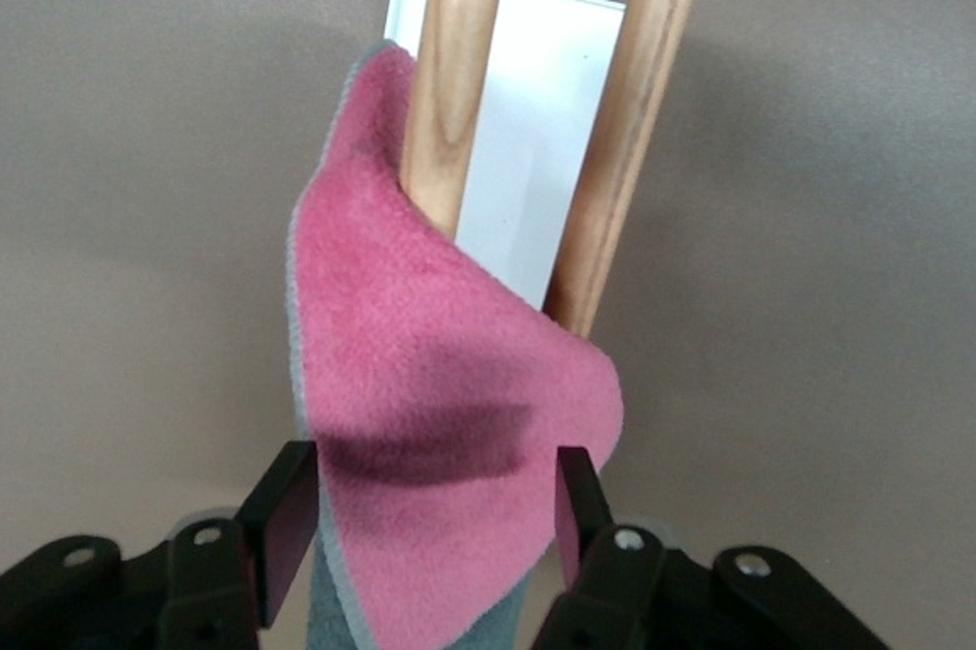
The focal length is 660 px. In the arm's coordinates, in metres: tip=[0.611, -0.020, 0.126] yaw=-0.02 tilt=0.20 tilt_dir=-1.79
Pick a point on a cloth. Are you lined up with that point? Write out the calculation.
Cloth: pixel (439, 365)
Where the gripper would land: (435, 499)
Offset right in the image ≈ 0.003 m
Offset up in the image ≈ 0.041 m
Image right, in the arm's axes = (cos(yaw), sin(yaw)) = (cos(-0.02), sin(-0.02)) = (1.000, -0.020)
Image up, in the arm's axes = (-sin(yaw), cos(yaw)) = (0.020, 1.000)
Move = offset right · image right + offset up · image up = 0.003 · (1.000, -0.020) + 0.041 · (0.020, 1.000) = (0.004, 0.041) m
Goal = tip + move = (0.611, -0.020) + (0.004, 0.041) = (0.615, 0.021) m
Length of the move = √(0.004² + 0.041²) = 0.041 m
Lined up (within 0.02 m)? 0.041 ≥ 0.02, so no
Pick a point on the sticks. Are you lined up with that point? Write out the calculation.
Sticks: pixel (456, 61)
Where the gripper would land: (435, 499)
Offset right in the image ≈ 0.008 m
Offset up in the image ≈ 0.106 m
Image right, in the arm's axes = (cos(yaw), sin(yaw)) = (cos(-0.02), sin(-0.02)) = (1.000, -0.020)
Image up, in the arm's axes = (-sin(yaw), cos(yaw)) = (0.020, 1.000)
Move = offset right · image right + offset up · image up = 0.008 · (1.000, -0.020) + 0.106 · (0.020, 1.000) = (0.010, 0.106) m
Goal = tip + move = (0.611, -0.020) + (0.010, 0.106) = (0.621, 0.086) m
Length of the move = √(0.010² + 0.106²) = 0.106 m
Lined up (within 0.02 m)? 0.106 ≥ 0.02, so no
